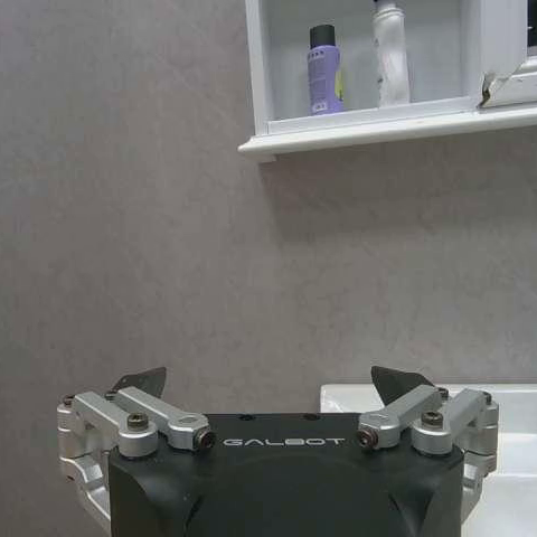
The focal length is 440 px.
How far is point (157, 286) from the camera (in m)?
0.760
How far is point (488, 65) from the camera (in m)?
0.501
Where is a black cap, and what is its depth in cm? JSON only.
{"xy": [320, 34], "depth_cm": 58.2}
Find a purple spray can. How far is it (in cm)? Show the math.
Pixel: (323, 58)
Edge pixels: (323, 25), (327, 113)
Span in the image = √((327 − 323)² + (113 − 25)²) = 88 px
True span ≈ 11.8 cm
Distance from the camera = focal length × true span ÷ span in the image = 440 × 11.8 ÷ 88 = 59.0 cm
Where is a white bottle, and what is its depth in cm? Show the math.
Pixel: (391, 44)
Edge pixels: (378, 53), (405, 51)
Span in the image = √((405 − 378)² + (53 − 51)²) = 27 px
True span ≈ 3.4 cm
Distance from the camera = focal length × true span ÷ span in the image = 440 × 3.4 ÷ 27 = 55.4 cm
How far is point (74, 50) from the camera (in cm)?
72.2
